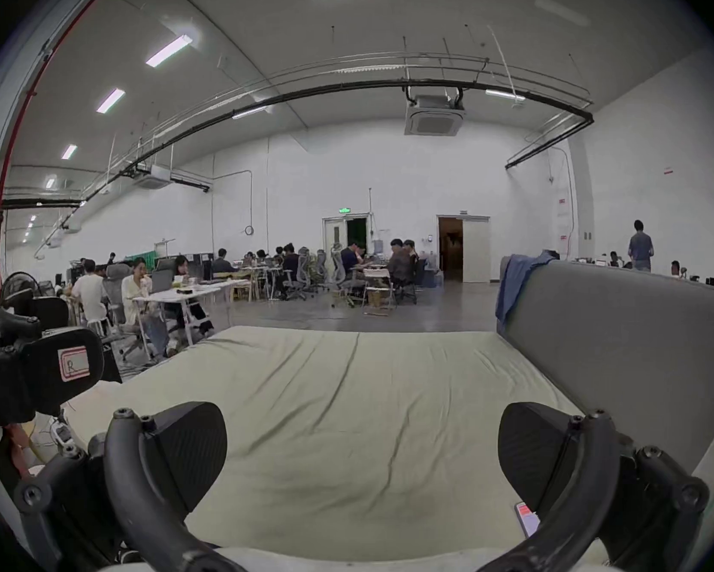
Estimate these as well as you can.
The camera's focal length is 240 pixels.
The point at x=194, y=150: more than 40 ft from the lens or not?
No

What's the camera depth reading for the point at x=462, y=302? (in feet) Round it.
Approximately 16 ft

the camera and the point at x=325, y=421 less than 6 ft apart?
Yes

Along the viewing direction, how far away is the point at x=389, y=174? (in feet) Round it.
Approximately 23 ft

